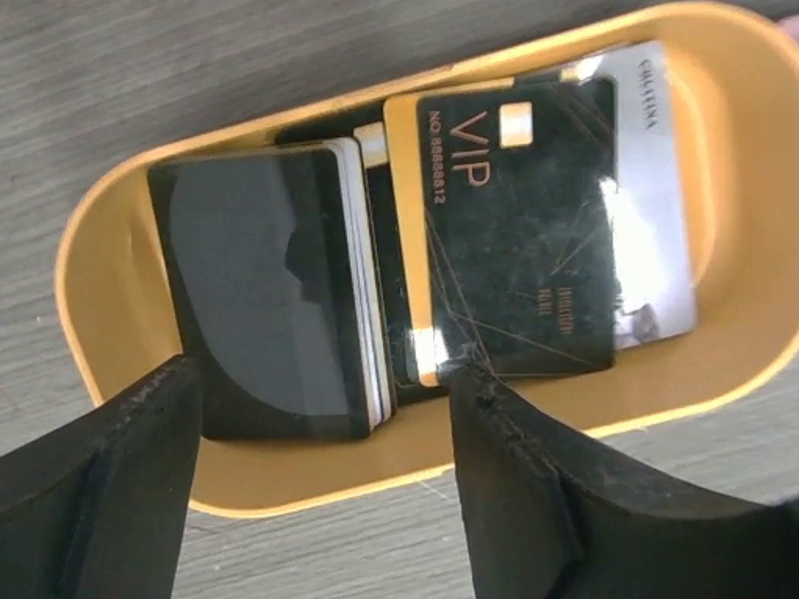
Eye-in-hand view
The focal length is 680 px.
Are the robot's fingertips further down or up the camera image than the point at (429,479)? The robot's fingertips are further up in the camera image.
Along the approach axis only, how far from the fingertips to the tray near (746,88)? 6.6 cm forward.
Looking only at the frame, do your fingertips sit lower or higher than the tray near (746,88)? The fingertips are lower in the frame.
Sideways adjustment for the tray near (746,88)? I'd say 10.7 cm to the right.
